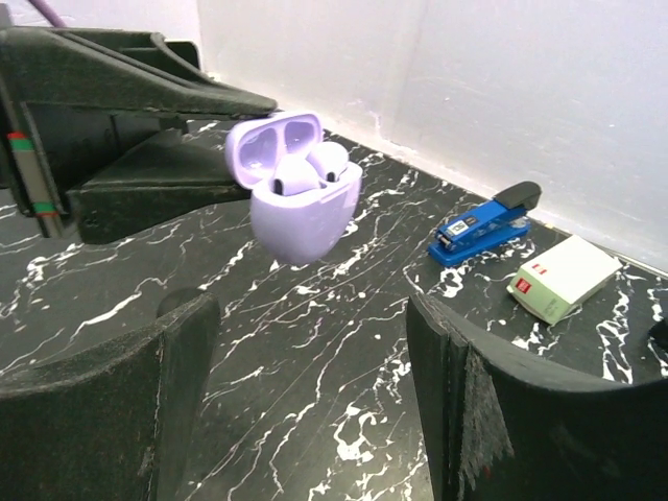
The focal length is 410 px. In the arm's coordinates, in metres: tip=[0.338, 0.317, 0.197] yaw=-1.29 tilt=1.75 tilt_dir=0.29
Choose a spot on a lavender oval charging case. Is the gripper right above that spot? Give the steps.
Lavender oval charging case: at (300, 227)
Going straight down, the gripper lands at: (312, 300)
Gap right in the image: about -0.006 m
Gap up in the image: about 0.001 m
Image right, in the arm's axes = (cos(yaw), sin(yaw)) = (cos(-1.29), sin(-1.29)) = (0.277, -0.961)
Image up, in the arm's axes = (-sin(yaw), cos(yaw)) = (0.961, 0.277)
Move = gap right * image right + gap up * image up = -0.006 * (0.277, -0.961) + 0.001 * (0.961, 0.277) = (-0.001, 0.006) m
Goal = tip + move = (0.338, 0.317) + (-0.001, 0.006) = (0.337, 0.323) m
Distance to move = sqrt((-0.001)^2 + 0.006^2) = 0.006 m
Lined up (within 0.02 m)? 0.006 < 0.02, so yes
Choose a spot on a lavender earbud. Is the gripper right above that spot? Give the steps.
Lavender earbud: at (328, 157)
Going straight down, the gripper lands at: (312, 300)
Gap right in the image: about 0.001 m
Gap up in the image: about 0.025 m
Image right, in the arm's axes = (cos(yaw), sin(yaw)) = (cos(-1.29), sin(-1.29)) = (0.277, -0.961)
Image up, in the arm's axes = (-sin(yaw), cos(yaw)) = (0.961, 0.277)
Move = gap right * image right + gap up * image up = 0.001 * (0.277, -0.961) + 0.025 * (0.961, 0.277) = (0.024, 0.006) m
Goal = tip + move = (0.338, 0.317) + (0.024, 0.006) = (0.362, 0.323) m
Distance to move = sqrt(0.024^2 + 0.006^2) = 0.025 m
Lined up (within 0.02 m)? 0.025 >= 0.02, so no
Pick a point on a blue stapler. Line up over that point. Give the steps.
Blue stapler: at (497, 221)
Going straight down, the gripper lands at: (312, 300)
Gap right in the image: about 0.208 m
Gap up in the image: about 0.260 m
Image right, in the arm's axes = (cos(yaw), sin(yaw)) = (cos(-1.29), sin(-1.29)) = (0.277, -0.961)
Image up, in the arm's axes = (-sin(yaw), cos(yaw)) = (0.961, 0.277)
Move = gap right * image right + gap up * image up = 0.208 * (0.277, -0.961) + 0.260 * (0.961, 0.277) = (0.307, -0.128) m
Goal = tip + move = (0.338, 0.317) + (0.307, -0.128) = (0.645, 0.189) m
Distance to move = sqrt(0.307^2 + (-0.128)^2) = 0.333 m
Lined up already (within 0.02 m)? 0.333 >= 0.02, so no
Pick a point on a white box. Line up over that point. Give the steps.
White box: at (559, 279)
Going straight down, the gripper lands at: (312, 300)
Gap right in the image: about 0.242 m
Gap up in the image: about 0.173 m
Image right, in the arm's axes = (cos(yaw), sin(yaw)) = (cos(-1.29), sin(-1.29)) = (0.277, -0.961)
Image up, in the arm's axes = (-sin(yaw), cos(yaw)) = (0.961, 0.277)
Move = gap right * image right + gap up * image up = 0.242 * (0.277, -0.961) + 0.173 * (0.961, 0.277) = (0.233, -0.185) m
Goal = tip + move = (0.338, 0.317) + (0.233, -0.185) = (0.571, 0.132) m
Distance to move = sqrt(0.233^2 + (-0.185)^2) = 0.298 m
Lined up already (within 0.02 m)? 0.298 >= 0.02, so no
